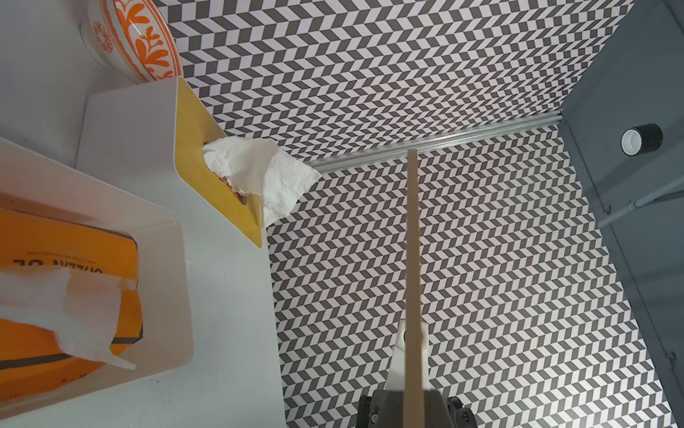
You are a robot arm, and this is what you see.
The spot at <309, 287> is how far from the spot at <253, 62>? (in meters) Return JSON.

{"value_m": 0.527}

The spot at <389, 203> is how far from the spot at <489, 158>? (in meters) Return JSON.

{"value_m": 0.352}

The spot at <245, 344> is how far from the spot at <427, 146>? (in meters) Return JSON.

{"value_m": 0.710}

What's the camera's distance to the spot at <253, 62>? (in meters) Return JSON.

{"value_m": 0.614}

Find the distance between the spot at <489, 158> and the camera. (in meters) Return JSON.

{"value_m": 0.937}

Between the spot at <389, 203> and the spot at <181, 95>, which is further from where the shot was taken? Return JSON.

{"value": "spot at <389, 203>"}

